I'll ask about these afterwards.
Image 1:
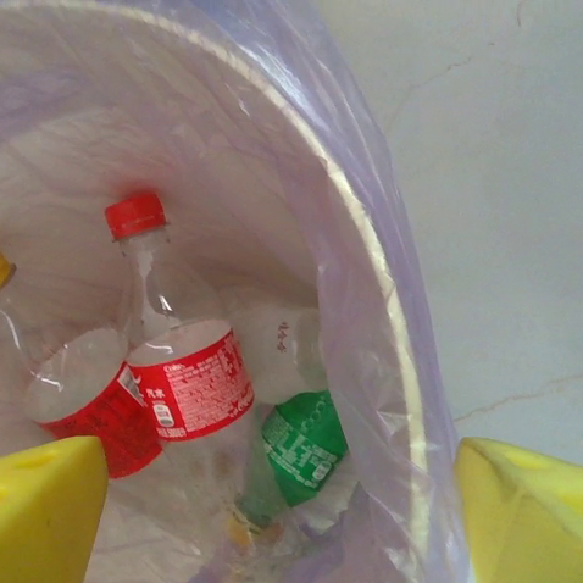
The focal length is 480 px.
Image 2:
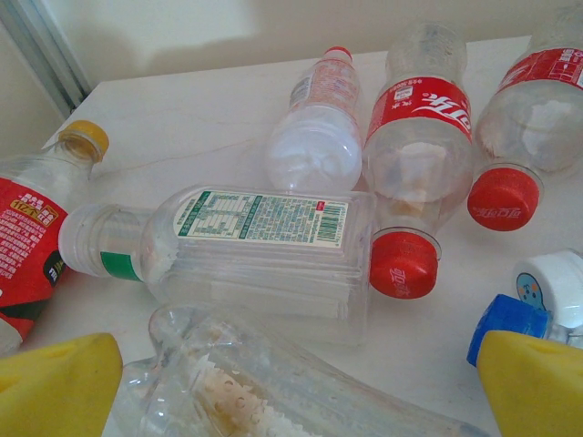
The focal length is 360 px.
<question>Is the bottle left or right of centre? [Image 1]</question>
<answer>Left</answer>
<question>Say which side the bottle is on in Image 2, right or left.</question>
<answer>Right</answer>
